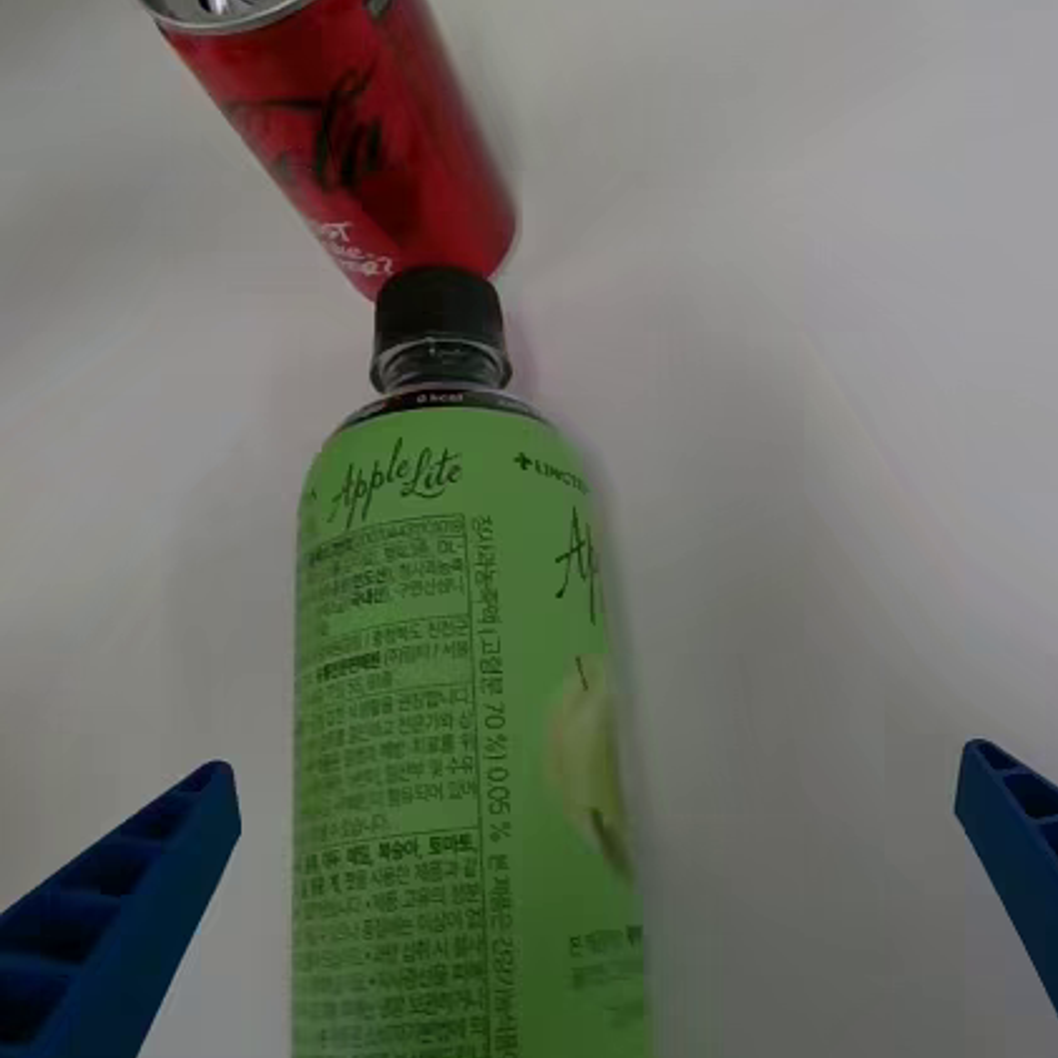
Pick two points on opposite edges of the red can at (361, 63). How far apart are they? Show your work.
Physical span ~ 4.8 cm
Edge pixels: (237, 131), (433, 24)
Span in the image = sqrt((433 - 237)**2 + (131 - 24)**2) = 223 px
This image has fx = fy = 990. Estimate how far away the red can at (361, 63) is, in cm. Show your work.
Distance = focal length * physical span / span in the image = 990 * 4.8 / 223 = 21.3 cm
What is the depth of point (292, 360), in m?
0.280
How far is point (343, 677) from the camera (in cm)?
17.5
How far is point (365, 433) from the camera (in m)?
0.194
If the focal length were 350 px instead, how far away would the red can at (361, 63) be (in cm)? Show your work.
Distance = focal length * physical span / span in the image = 350 * 4.8 / 223 = 7.5 cm
